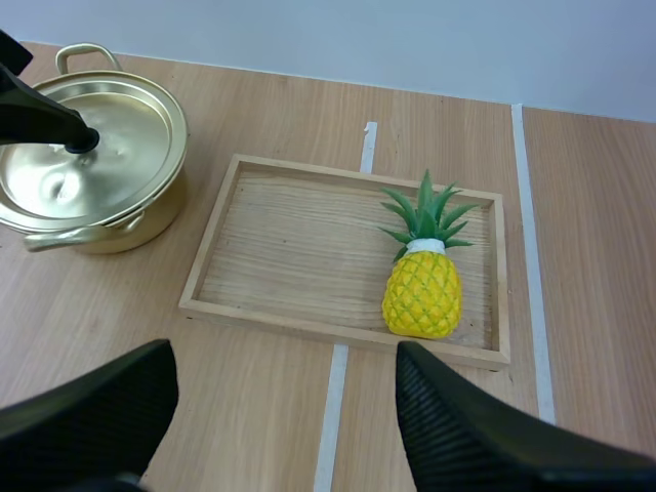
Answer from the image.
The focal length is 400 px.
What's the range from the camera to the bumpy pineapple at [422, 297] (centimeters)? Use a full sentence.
Seen from the camera, the bumpy pineapple at [422, 297] lies at a depth of 27.7cm.

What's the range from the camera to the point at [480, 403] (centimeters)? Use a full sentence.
Seen from the camera, the point at [480, 403] lies at a depth of 7.7cm.

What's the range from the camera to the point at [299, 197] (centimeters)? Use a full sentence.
Seen from the camera, the point at [299, 197] lies at a depth of 38.1cm.

